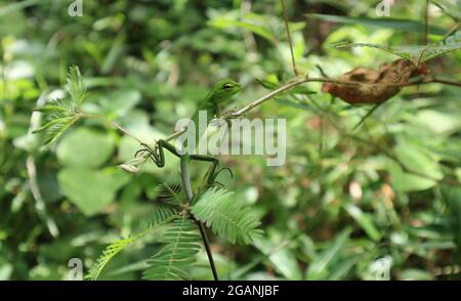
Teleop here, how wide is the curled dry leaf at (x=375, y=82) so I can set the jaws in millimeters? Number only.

13

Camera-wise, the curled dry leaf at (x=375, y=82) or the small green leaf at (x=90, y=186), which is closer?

curled dry leaf

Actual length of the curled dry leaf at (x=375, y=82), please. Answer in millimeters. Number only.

40

